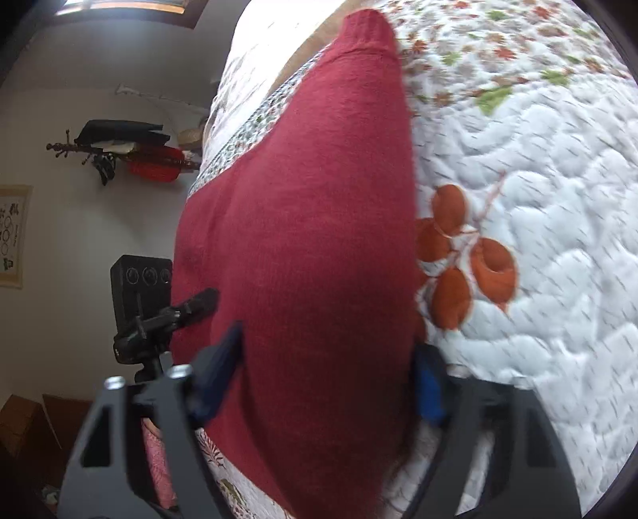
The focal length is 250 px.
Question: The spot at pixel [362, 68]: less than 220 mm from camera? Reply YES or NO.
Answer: YES.

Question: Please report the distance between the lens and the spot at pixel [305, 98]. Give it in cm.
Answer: 10.8 cm.

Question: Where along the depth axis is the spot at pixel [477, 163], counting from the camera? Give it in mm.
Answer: 86 mm.

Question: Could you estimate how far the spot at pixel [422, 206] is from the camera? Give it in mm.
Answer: 107 mm.

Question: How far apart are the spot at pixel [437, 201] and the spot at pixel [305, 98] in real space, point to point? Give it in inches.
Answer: 3.4 in.

